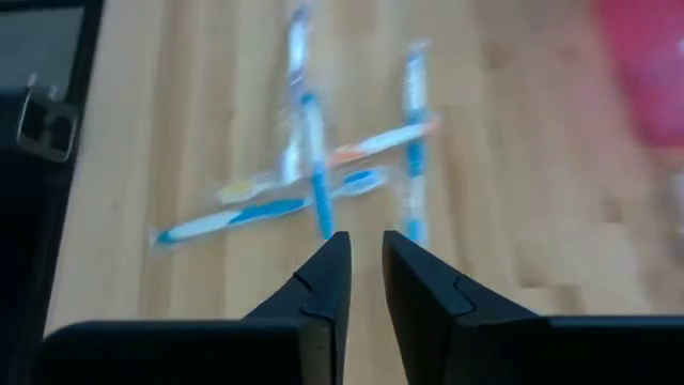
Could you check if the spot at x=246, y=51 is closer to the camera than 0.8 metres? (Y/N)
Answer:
Y
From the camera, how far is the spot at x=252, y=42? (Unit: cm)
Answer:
Estimated at 32.8 centimetres.
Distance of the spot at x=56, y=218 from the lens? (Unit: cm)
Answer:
It's about 28.5 centimetres away.
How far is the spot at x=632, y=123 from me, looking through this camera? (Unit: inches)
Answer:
It's about 11.3 inches away.
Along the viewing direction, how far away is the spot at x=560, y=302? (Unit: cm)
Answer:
Estimated at 25.1 centimetres.
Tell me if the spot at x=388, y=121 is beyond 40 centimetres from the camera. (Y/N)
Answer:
N
